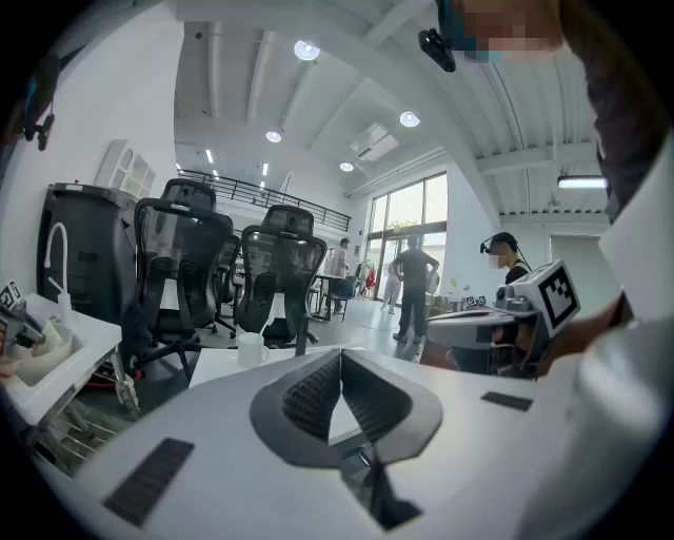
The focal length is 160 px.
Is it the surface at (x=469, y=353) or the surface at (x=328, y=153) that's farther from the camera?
The surface at (x=328, y=153).
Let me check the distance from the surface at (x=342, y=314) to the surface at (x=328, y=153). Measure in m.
5.82 m.
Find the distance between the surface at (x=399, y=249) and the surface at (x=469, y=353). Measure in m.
5.32 m.
